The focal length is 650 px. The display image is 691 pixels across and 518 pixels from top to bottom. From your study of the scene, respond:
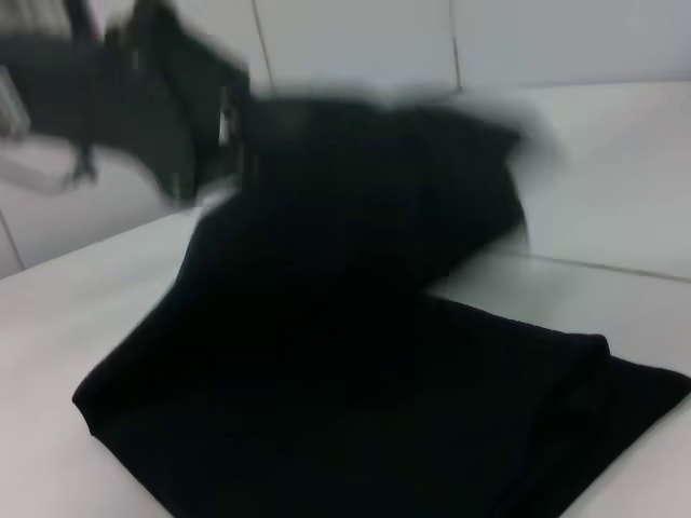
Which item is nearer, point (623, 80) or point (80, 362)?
point (80, 362)

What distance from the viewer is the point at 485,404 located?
0.329m

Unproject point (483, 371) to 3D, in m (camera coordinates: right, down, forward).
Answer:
(0.071, 0.061, 0.355)

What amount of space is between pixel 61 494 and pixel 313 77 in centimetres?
76.4

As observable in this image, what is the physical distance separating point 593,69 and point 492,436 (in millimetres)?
861

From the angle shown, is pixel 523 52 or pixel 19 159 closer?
pixel 19 159

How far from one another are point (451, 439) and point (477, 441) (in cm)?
1.3

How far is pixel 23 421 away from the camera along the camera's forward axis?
42.1cm

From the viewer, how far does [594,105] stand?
92.3cm

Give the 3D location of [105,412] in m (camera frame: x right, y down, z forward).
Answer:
(-0.149, 0.092, 0.397)

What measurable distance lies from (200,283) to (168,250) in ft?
1.074

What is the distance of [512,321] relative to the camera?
0.397 meters

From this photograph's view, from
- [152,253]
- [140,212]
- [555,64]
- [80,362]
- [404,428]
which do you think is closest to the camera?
[404,428]

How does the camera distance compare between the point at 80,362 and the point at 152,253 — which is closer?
the point at 80,362

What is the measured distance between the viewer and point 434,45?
3.700 ft

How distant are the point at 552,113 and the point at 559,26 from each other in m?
0.188

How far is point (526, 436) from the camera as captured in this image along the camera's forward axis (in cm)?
29.9

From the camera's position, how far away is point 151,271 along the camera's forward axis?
2.104ft

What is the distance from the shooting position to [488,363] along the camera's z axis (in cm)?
36.2

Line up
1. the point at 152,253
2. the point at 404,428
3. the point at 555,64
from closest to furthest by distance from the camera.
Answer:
the point at 404,428 → the point at 152,253 → the point at 555,64

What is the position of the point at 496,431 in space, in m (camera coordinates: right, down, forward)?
(0.067, 0.080, 0.308)

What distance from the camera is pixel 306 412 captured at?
355mm

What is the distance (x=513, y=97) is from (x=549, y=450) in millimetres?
889
